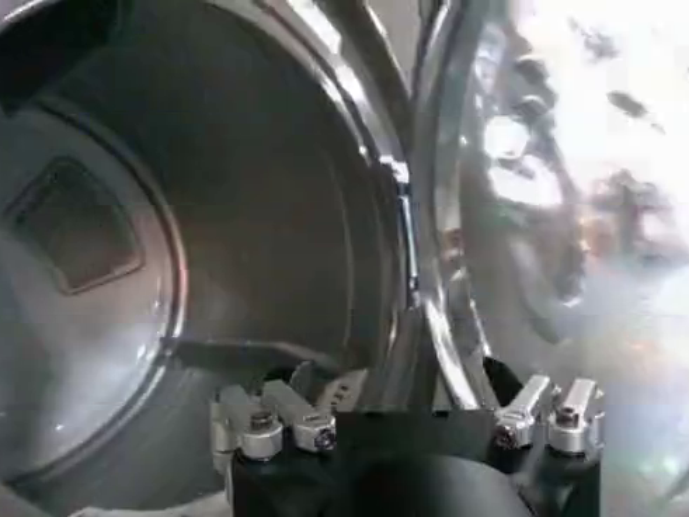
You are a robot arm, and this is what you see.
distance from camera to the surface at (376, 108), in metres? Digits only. 0.524
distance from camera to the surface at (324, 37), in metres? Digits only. 0.466
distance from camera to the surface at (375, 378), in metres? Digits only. 0.507
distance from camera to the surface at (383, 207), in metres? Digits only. 0.559
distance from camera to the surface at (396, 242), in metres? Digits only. 0.558
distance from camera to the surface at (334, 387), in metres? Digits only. 0.500
